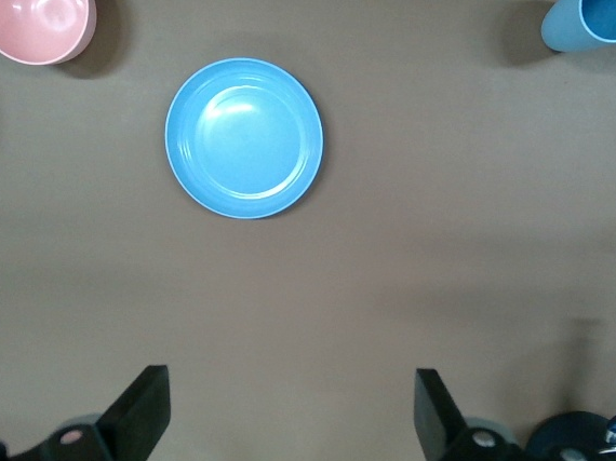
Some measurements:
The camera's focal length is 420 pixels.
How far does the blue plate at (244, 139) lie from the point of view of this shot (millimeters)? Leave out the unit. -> 544
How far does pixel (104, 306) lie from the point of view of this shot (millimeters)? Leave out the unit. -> 611
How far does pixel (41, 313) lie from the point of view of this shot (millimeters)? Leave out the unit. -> 619
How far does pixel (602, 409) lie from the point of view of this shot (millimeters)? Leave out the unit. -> 606
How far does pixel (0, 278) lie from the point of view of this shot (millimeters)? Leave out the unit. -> 610
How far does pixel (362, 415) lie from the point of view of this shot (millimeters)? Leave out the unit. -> 628
